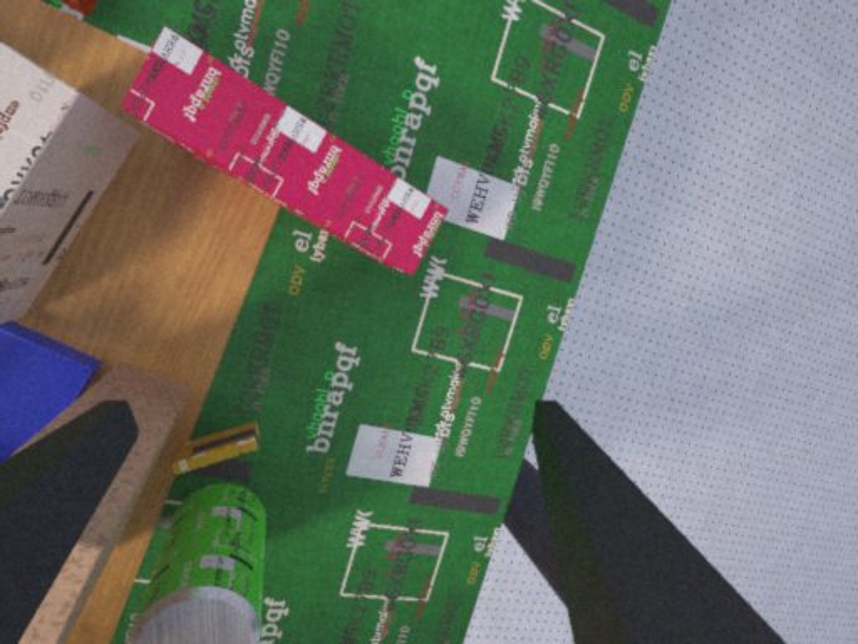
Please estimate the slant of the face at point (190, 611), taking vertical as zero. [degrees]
90

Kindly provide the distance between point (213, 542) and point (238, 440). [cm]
6.7

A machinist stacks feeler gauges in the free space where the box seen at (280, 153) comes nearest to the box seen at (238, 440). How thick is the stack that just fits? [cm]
14.9

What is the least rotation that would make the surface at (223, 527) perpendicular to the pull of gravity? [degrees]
90

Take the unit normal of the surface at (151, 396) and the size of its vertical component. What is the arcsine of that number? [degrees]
0

